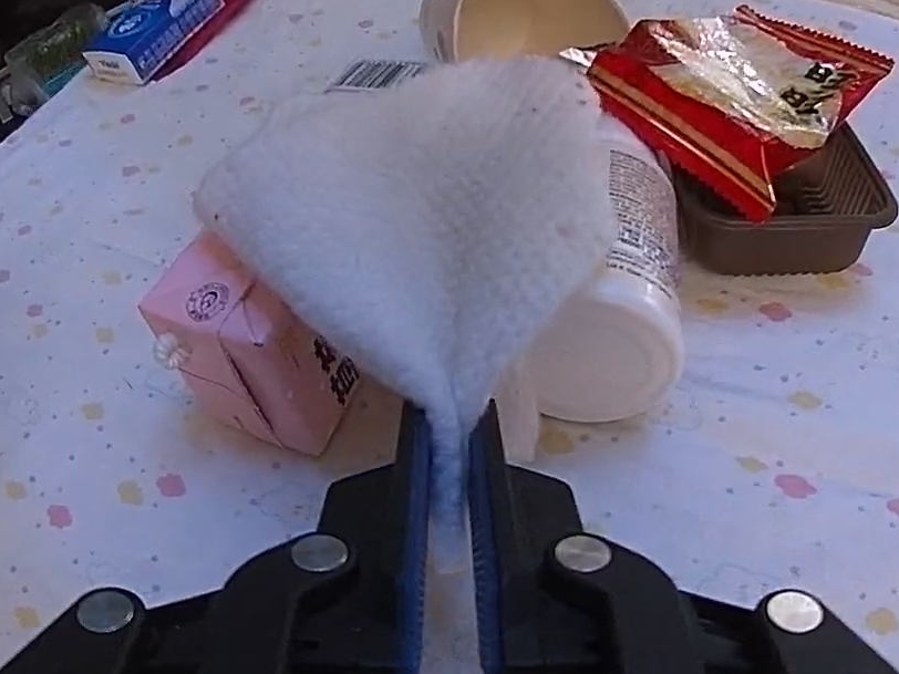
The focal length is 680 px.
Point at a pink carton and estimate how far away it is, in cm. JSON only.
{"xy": [240, 343], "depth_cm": 14.2}
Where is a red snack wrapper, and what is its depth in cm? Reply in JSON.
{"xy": [737, 89], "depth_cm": 19.0}
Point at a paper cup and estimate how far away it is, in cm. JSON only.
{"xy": [522, 4], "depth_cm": 21.1}
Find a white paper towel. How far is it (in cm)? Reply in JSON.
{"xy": [423, 217], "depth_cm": 14.8}
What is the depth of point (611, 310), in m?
0.141
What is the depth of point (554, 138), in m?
0.152
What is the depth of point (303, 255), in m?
0.143
